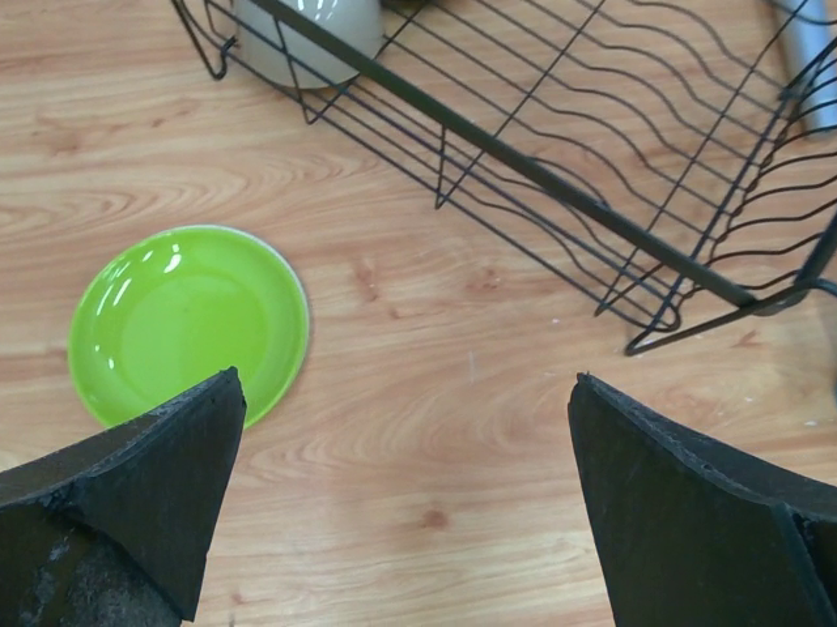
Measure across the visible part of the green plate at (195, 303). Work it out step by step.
True span ≈ 15.5 cm
Edge pixels: (72, 327), (308, 325)
Span in pixels = √((308 - 72)² + (327 - 325)²) = 236 px
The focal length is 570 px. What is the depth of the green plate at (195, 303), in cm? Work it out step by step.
Depth = focal length · true span / span in pixels = 570 · 15.5 / 236 = 37.4 cm
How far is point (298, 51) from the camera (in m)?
0.39
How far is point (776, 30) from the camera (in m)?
0.50
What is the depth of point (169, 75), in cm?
45.1
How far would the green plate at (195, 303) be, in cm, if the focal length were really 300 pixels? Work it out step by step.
Depth = focal length · true span / span in pixels = 300 · 15.5 / 236 = 19.7 cm
